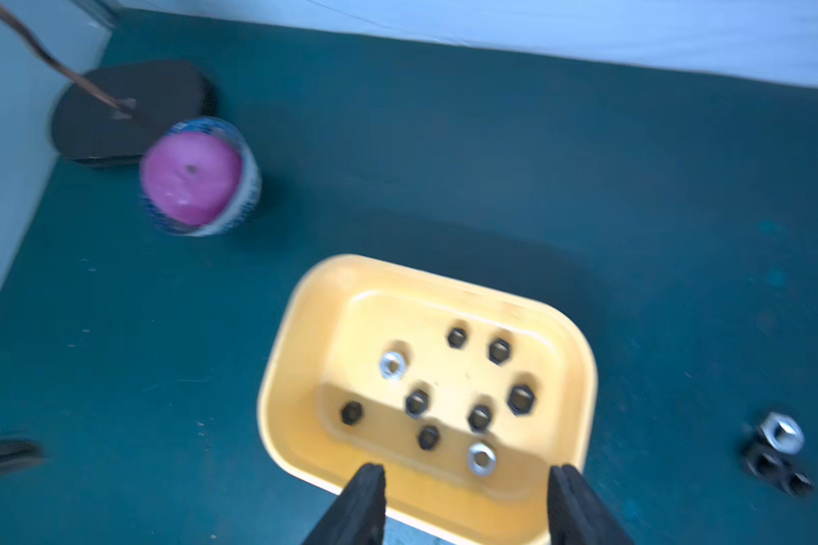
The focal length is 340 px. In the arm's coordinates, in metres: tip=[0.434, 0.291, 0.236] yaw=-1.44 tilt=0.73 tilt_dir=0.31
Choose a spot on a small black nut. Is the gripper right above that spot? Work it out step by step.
Small black nut: pixel (521, 401)
Going straight down, the gripper lands at: (493, 419)
Gap right in the image ≈ 0.025 m
Gap up in the image ≈ 0.015 m
Image right, in the arm's axes = (cos(yaw), sin(yaw)) = (cos(-1.44), sin(-1.44)) = (0.130, -0.991)
Image up, in the arm's axes = (-sin(yaw), cos(yaw)) = (0.991, 0.130)
Move = gap right · image right + gap up · image up = 0.025 · (0.130, -0.991) + 0.015 · (0.991, 0.130) = (0.018, -0.023) m
Target = tip + move = (0.434, 0.291) + (0.018, -0.023) = (0.452, 0.268) m
Length of the move = √(0.018² + (-0.023)²) = 0.029 m
Lined up (within 0.02 m)? 0.029 ≥ 0.02, so no
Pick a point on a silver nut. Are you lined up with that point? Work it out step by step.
Silver nut: pixel (781, 432)
Going straight down, the gripper lands at: (493, 419)
Gap right in the image ≈ 0.225 m
Gap up in the image ≈ -0.005 m
Image right, in the arm's axes = (cos(yaw), sin(yaw)) = (cos(-1.44), sin(-1.44)) = (0.130, -0.991)
Image up, in the arm's axes = (-sin(yaw), cos(yaw)) = (0.991, 0.130)
Move = gap right · image right + gap up · image up = 0.225 · (0.130, -0.991) + (-0.005) · (0.991, 0.130) = (0.024, -0.224) m
Target = tip + move = (0.434, 0.291) + (0.024, -0.224) = (0.458, 0.067) m
Length of the move = √(0.024² + (-0.224)²) = 0.225 m
Lined up (within 0.02 m)? 0.225 ≥ 0.02, so no
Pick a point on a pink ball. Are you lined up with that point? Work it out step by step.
Pink ball: pixel (190, 166)
Going straight down, the gripper lands at: (493, 419)
Gap right in the image ≈ -0.267 m
Gap up in the image ≈ 0.207 m
Image right, in the arm's axes = (cos(yaw), sin(yaw)) = (cos(-1.44), sin(-1.44)) = (0.130, -0.991)
Image up, in the arm's axes = (-sin(yaw), cos(yaw)) = (0.991, 0.130)
Move = gap right · image right + gap up · image up = -0.267 · (0.130, -0.991) + 0.207 · (0.991, 0.130) = (0.170, 0.292) m
Target = tip + move = (0.434, 0.291) + (0.170, 0.292) = (0.604, 0.583) m
Length of the move = √(0.170² + 0.292²) = 0.338 m
Lined up (within 0.02 m)? 0.338 ≥ 0.02, so no
